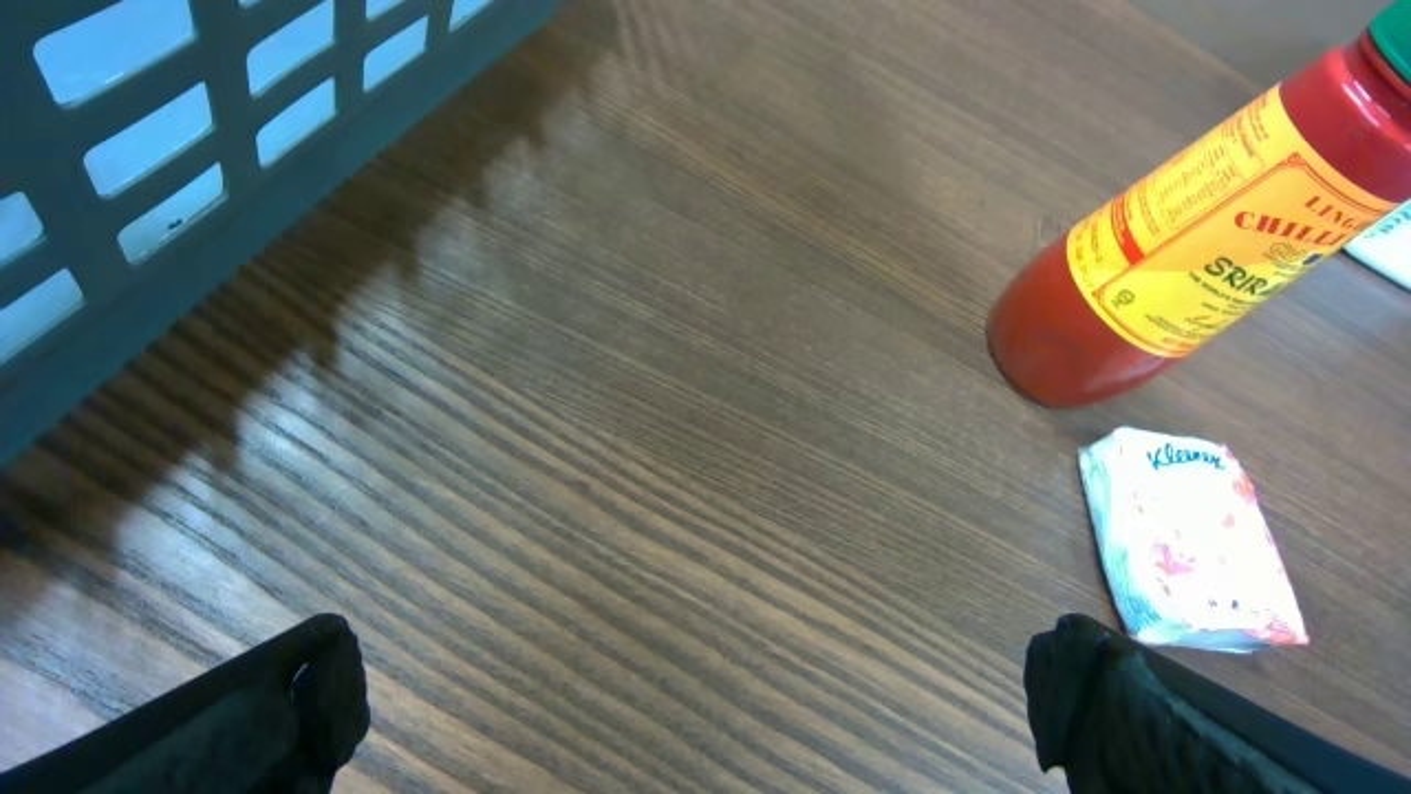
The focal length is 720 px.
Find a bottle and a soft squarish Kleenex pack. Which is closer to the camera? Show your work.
Bottle: pixel (1290, 177), depth ≈ 19.1 cm
Soft squarish Kleenex pack: pixel (1198, 581), depth ≈ 23.3 cm
Depths: 19.1 < 23.3
Answer: bottle
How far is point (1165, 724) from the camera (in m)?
0.072
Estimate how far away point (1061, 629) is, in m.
0.095
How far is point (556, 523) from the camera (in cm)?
19.9
